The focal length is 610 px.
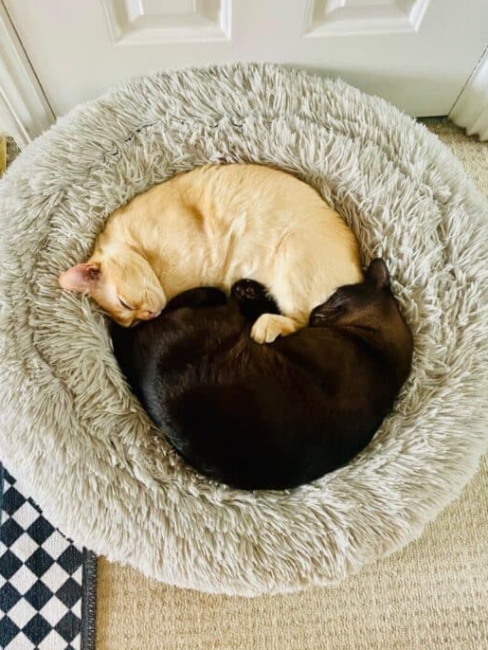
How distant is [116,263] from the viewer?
101 centimetres

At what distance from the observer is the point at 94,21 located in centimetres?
105

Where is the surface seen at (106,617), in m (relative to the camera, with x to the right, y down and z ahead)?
(-0.25, 0.53, 1.10)

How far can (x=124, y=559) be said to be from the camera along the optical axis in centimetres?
96

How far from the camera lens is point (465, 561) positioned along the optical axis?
115 cm

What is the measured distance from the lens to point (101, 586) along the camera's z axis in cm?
111

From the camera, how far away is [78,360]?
3.24ft

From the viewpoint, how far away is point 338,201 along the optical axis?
1137 millimetres

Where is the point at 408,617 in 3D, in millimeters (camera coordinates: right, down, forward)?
(305, 540, 1121)

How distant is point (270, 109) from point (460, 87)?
0.45 meters

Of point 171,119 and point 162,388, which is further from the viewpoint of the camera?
point 171,119

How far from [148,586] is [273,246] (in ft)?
2.18

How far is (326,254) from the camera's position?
105 cm

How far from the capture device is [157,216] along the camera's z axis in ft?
3.48

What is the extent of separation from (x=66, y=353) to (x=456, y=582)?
83 cm

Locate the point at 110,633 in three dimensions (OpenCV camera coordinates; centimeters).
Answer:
(-24, 56, 109)

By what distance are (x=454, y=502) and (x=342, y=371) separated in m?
0.43

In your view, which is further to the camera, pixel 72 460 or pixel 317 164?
pixel 317 164

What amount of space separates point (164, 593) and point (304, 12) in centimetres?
107

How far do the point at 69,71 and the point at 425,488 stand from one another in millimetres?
981
